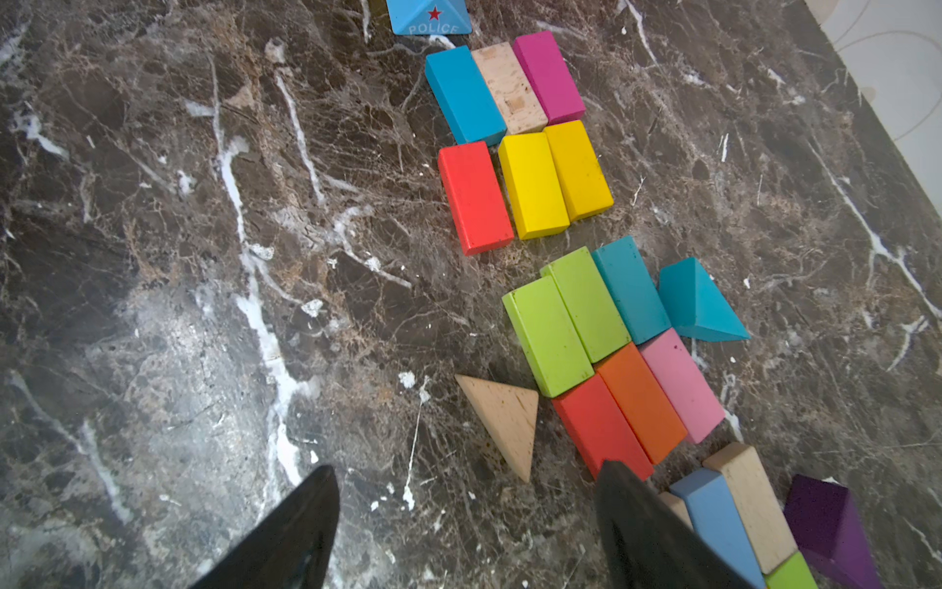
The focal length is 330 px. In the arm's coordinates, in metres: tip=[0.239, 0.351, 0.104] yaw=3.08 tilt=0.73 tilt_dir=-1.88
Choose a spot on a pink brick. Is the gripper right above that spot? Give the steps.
Pink brick: at (665, 354)
Going straight down, the gripper lands at: (435, 431)
Offset right in the picture ≈ 0.138 m
Offset up in the picture ≈ 0.042 m
Picture right, in the arm's axes = (cos(yaw), sin(yaw)) = (cos(3.08), sin(3.08)) = (-0.998, 0.062)
Picture up, in the arm's axes = (-sin(yaw), cos(yaw)) = (-0.062, -0.998)
Move = offset right · picture right + offset up · picture up = 0.138 · (-0.998, 0.062) + 0.042 · (-0.062, -0.998) = (-0.140, -0.033) m
New position = tip + move = (0.239, 0.351) + (-0.140, -0.033) = (0.099, 0.318) m
Distance to move = √((-0.140)² + (-0.033)²) = 0.144 m
Lined up (within 0.02 m)? 0.144 ≥ 0.02, so no
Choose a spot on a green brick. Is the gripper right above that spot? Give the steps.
Green brick: at (554, 352)
Going straight down, the gripper lands at: (435, 431)
Offset right in the picture ≈ 0.065 m
Offset up in the picture ≈ 0.040 m
Picture right, in the arm's axes = (cos(yaw), sin(yaw)) = (cos(3.08), sin(3.08)) = (-0.998, 0.062)
Picture up, in the arm's axes = (-sin(yaw), cos(yaw)) = (-0.062, -0.998)
Move = offset right · picture right + offset up · picture up = 0.065 · (-0.998, 0.062) + 0.040 · (-0.062, -0.998) = (-0.067, -0.036) m
New position = tip + move = (0.239, 0.351) + (-0.067, -0.036) = (0.172, 0.315) m
Distance to move = √((-0.067)² + (-0.036)²) = 0.076 m
Lined up (within 0.02 m)? 0.076 ≥ 0.02, so no
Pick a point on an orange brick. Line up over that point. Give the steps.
Orange brick: at (642, 401)
Going straight down, the gripper lands at: (435, 431)
Offset right in the picture ≈ 0.119 m
Offset up in the picture ≈ 0.015 m
Picture right, in the arm's axes = (cos(yaw), sin(yaw)) = (cos(3.08), sin(3.08)) = (-0.998, 0.062)
Picture up, in the arm's axes = (-sin(yaw), cos(yaw)) = (-0.062, -0.998)
Move = offset right · picture right + offset up · picture up = 0.119 · (-0.998, 0.062) + 0.015 · (-0.062, -0.998) = (-0.120, -0.008) m
New position = tip + move = (0.239, 0.351) + (-0.120, -0.008) = (0.119, 0.343) m
Distance to move = √((-0.120)² + (-0.008)²) = 0.120 m
Lined up before the move (within 0.02 m)? 0.120 ≥ 0.02, so no
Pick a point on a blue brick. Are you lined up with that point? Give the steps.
Blue brick: at (456, 80)
Going straight down, the gripper lands at: (435, 431)
Offset right in the picture ≈ 0.004 m
Offset up in the picture ≈ 0.197 m
Picture right, in the arm's axes = (cos(yaw), sin(yaw)) = (cos(3.08), sin(3.08)) = (-0.998, 0.062)
Picture up, in the arm's axes = (-sin(yaw), cos(yaw)) = (-0.062, -0.998)
Move = offset right · picture right + offset up · picture up = 0.004 · (-0.998, 0.062) + 0.197 · (-0.062, -0.998) = (-0.016, -0.196) m
New position = tip + move = (0.239, 0.351) + (-0.016, -0.196) = (0.223, 0.155) m
Distance to move = √((-0.016)² + (-0.196)²) = 0.197 m
Lined up (within 0.02 m)? 0.197 ≥ 0.02, so no
